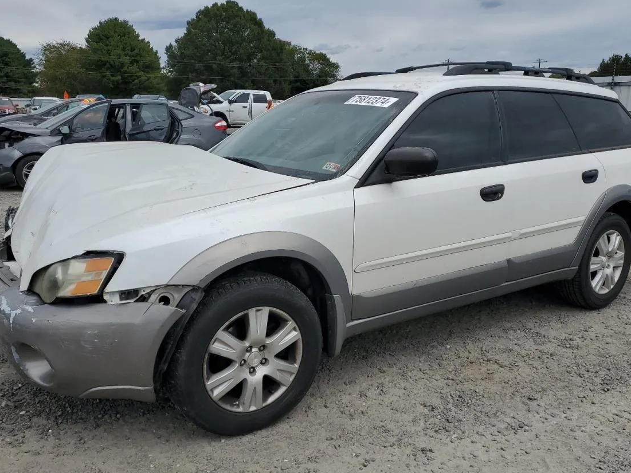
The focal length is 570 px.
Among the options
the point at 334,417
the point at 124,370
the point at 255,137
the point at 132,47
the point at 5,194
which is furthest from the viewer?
the point at 132,47

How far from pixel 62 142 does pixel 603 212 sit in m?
8.34

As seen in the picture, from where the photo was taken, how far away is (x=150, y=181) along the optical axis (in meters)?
2.93

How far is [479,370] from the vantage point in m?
3.38

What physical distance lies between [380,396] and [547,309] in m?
1.96

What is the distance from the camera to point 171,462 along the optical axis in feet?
8.27

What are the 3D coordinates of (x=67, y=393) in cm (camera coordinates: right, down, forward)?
(-104, 66, 244)

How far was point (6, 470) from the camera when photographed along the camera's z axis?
2.44 metres

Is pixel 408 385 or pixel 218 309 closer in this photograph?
pixel 218 309

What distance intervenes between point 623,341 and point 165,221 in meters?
3.10

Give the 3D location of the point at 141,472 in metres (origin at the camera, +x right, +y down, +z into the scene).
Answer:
(-0.74, 1.00, 2.45)

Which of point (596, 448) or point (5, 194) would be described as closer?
point (596, 448)

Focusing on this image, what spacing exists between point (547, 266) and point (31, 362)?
3100 mm

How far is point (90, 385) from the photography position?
2.41 m

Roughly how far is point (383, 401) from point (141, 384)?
4.16ft

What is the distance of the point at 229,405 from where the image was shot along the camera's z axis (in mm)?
2649

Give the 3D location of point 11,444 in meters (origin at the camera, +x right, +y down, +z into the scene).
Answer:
(-1.37, 0.94, 2.62)

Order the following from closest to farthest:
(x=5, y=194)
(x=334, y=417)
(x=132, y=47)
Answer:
(x=334, y=417) → (x=5, y=194) → (x=132, y=47)

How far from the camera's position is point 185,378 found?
8.07ft

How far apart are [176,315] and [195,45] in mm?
71751

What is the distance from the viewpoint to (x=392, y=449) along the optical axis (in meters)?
2.62

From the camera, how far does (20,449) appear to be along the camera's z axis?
258 cm
